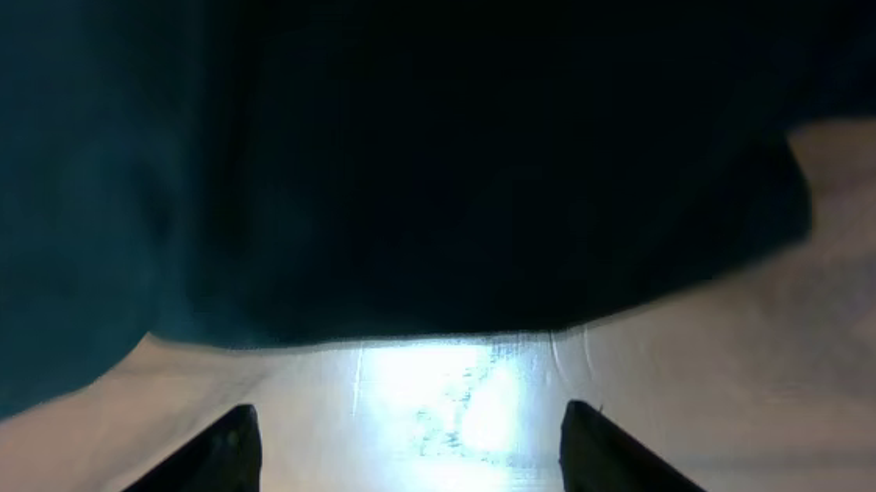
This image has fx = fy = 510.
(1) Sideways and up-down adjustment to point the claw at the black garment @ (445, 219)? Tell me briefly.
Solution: 0.009m to the right and 0.029m up, then it's aligned.
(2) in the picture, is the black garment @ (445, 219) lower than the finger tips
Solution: No.
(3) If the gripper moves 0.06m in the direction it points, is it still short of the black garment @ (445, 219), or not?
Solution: No
